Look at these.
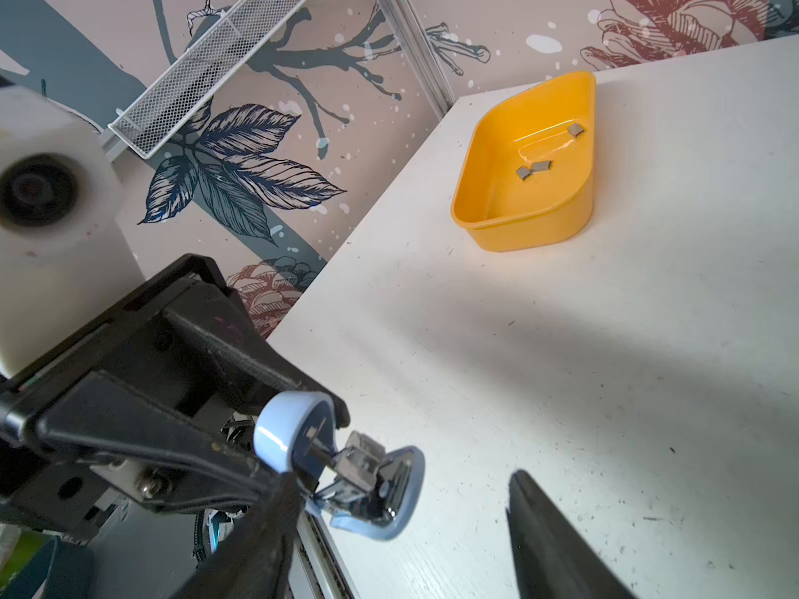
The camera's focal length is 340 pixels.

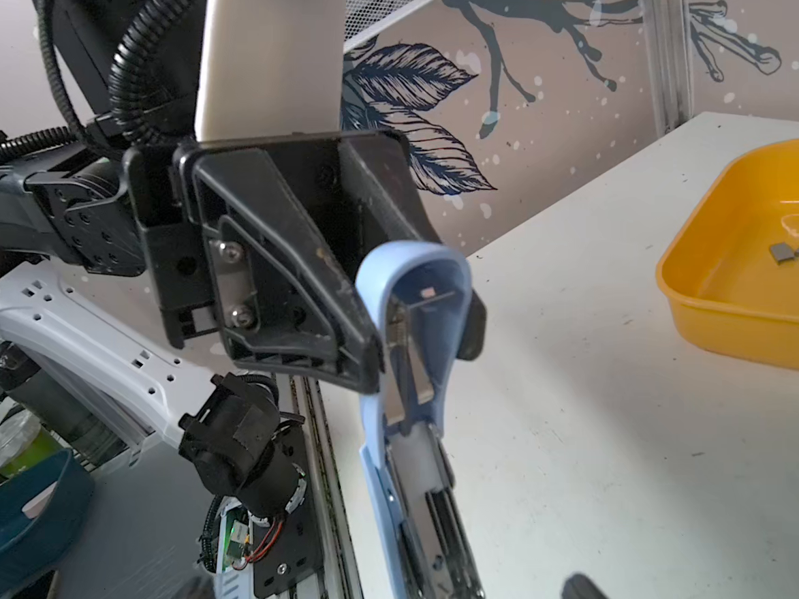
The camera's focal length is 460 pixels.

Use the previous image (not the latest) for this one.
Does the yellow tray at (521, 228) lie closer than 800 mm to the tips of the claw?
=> Yes.
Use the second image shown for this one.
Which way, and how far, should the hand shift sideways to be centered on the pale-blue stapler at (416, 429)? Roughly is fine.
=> Right: 9 mm.
